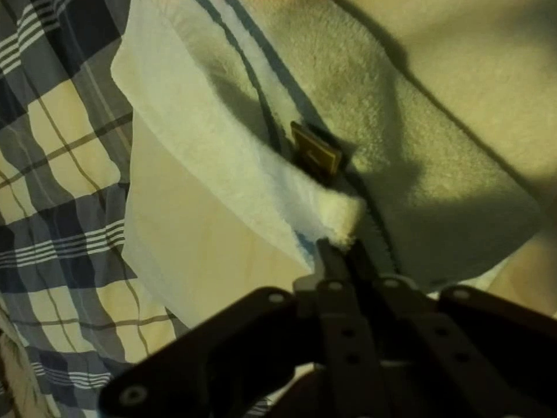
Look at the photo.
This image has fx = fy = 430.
* **pixel (380, 283) to pixel (409, 99) straight line (inches):** 5.4
* **distance pixel (337, 362) to pixel (161, 129) (inches):** 13.9
* **dist pixel (538, 173) to pixel (445, 340) (inches):** 6.7
* **lens-to-pixel (337, 362) distance (inches):** 3.5
* **pixel (380, 283) distance to camera (inches):** 5.0
